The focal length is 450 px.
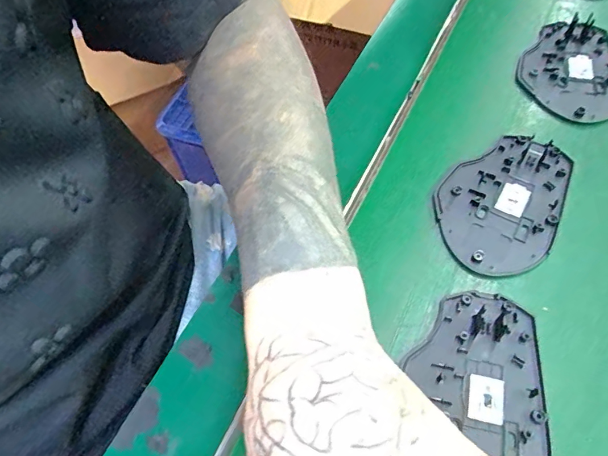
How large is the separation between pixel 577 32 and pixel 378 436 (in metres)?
0.375

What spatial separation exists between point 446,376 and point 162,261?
221 millimetres

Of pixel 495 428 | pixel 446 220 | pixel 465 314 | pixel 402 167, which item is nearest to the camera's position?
pixel 495 428

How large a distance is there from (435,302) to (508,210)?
81 mm

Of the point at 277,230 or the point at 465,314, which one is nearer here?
the point at 277,230

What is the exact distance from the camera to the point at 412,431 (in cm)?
16.7

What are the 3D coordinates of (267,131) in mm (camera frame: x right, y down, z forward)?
(-19, -50, 233)

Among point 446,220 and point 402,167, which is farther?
point 402,167

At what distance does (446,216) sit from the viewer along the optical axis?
0.280 m

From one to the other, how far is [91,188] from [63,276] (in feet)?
0.155

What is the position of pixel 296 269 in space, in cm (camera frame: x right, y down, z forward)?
(-0.3, 1.8, 19.6)

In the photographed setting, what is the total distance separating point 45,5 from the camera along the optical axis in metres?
0.208

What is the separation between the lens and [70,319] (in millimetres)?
234

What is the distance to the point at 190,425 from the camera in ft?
0.740

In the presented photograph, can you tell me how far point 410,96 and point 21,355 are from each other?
301 millimetres

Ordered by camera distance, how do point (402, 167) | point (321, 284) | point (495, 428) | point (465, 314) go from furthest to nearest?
point (402, 167) > point (465, 314) > point (495, 428) > point (321, 284)

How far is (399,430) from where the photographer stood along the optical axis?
16.4 cm

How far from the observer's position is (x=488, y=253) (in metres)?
0.263

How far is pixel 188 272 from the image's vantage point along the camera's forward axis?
0.377 meters

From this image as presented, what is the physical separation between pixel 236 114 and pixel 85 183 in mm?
86

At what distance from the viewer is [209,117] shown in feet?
0.833

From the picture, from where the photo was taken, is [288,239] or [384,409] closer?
[384,409]

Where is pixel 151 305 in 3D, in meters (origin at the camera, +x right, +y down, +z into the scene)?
(-0.107, 0.055, 0.321)
